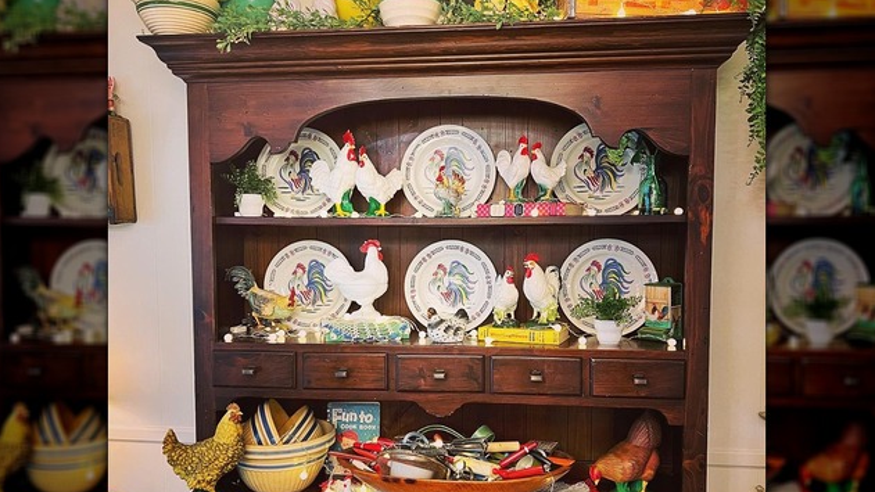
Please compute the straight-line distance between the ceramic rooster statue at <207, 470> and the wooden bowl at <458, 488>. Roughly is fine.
~0.6 m
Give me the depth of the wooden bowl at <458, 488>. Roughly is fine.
~2.0 m
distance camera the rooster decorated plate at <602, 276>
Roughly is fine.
~2.2 m
